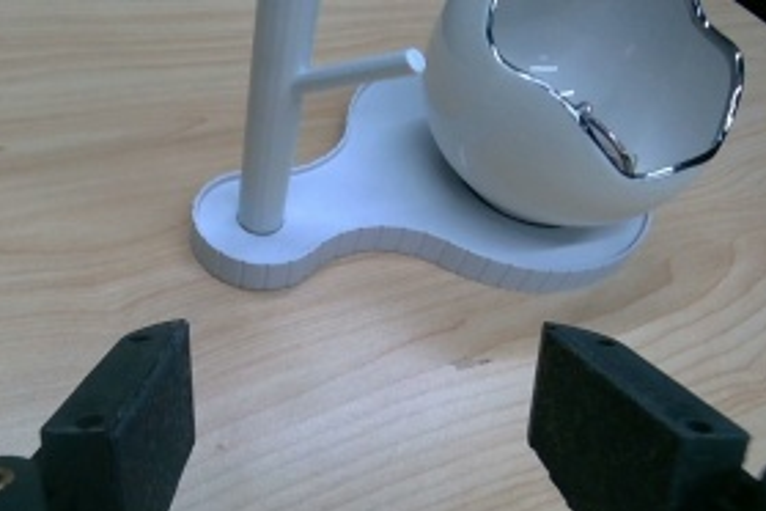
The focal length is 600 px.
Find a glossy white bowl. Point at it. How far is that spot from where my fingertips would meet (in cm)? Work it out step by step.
Where the fingertips would meet: pixel (358, 369), depth ~ 11.4 cm
Glossy white bowl: pixel (635, 114), depth ~ 29.9 cm
Forward = object depth - fingertip depth = 29.9 - 11.4 = 18.5 cm
Right of the fingertips ~ 15.6 cm
Down from the fingertips ~ -11.7 cm
Distance = sqrt(forward**2 + right**2 + down**2) = sqrt(18.5**2 + 15.6**2 + (-11.7)**2) = 26.9 cm
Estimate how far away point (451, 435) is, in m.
0.230
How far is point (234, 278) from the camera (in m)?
0.248
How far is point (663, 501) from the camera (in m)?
0.070
